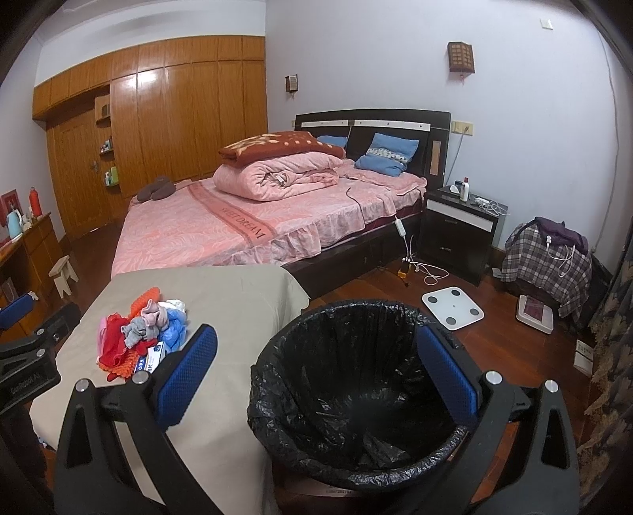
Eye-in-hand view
Say which is nearer to the lens: the wooden floor near (364, 285) or the black bag near (356, 396).
Answer:
black bag
Guess how far the white bathroom scale near (453, 305) is from the lens. [cm] Digits only.
Answer:
112.7
Depth reading at the point at (278, 449) in cm? Digits only.
Answer:
22.4
what depth is the point at (511, 207) at
[cm] Digits only.
Answer:
120.2
If I drew a straight line from the point at (423, 113) to the point at (484, 381), how long would it be in cm? Digits only.
Answer:
192.7
